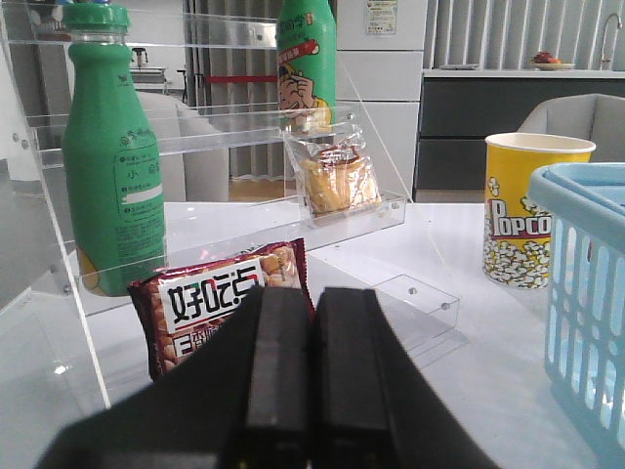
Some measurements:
camera proximity the bread near (337,181) vs the dark brown snack bag near (211,298) - the dark brown snack bag
camera proximity the surface at (329,119) vs the surface at (563,380) - the surface at (563,380)
camera proximity the surface at (491,291) vs the surface at (83,298) - the surface at (83,298)
camera proximity the surface at (484,382) vs the surface at (215,293) - the surface at (215,293)
